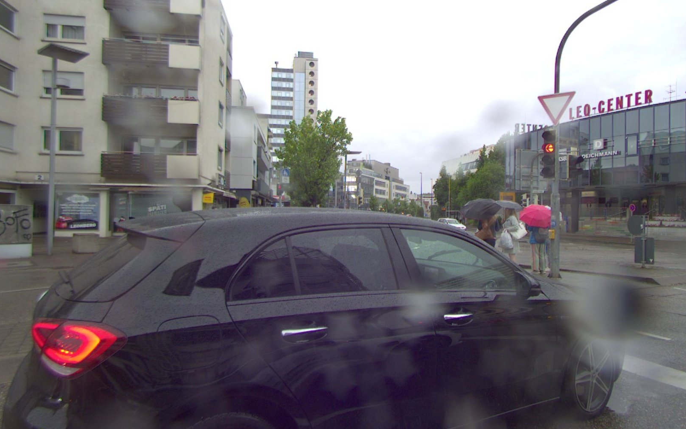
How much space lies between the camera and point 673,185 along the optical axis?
42.0m

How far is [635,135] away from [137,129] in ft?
138

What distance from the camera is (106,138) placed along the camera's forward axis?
2197 cm

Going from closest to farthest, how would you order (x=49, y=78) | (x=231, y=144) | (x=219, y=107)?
(x=49, y=78), (x=219, y=107), (x=231, y=144)

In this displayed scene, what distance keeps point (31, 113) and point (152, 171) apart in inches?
256

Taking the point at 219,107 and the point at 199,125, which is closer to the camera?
the point at 199,125

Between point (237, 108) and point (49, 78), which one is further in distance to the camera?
point (237, 108)

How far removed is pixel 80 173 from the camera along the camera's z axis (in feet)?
70.9

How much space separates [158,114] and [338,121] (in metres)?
13.6

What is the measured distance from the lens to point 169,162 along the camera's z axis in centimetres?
2167

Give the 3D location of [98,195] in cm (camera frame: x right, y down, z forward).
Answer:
(-1248, -96, 2164)

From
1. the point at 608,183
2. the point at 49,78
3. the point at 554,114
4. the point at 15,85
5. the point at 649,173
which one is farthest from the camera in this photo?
the point at 608,183

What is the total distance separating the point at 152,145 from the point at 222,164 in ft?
27.8

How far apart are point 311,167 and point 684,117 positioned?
106 ft

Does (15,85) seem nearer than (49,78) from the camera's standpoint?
No

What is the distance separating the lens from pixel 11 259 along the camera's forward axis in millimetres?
12360

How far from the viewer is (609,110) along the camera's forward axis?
30.4 ft

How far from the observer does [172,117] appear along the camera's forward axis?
21667 millimetres

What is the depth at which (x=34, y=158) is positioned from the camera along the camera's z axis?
2126 centimetres

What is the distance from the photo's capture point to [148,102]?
21.5 metres

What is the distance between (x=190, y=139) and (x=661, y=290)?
22.6m

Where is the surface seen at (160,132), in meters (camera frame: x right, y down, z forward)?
(-10.17, -4.38, 23.42)

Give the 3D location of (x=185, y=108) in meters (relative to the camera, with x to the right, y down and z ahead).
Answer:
(-8.14, -5.28, 21.74)
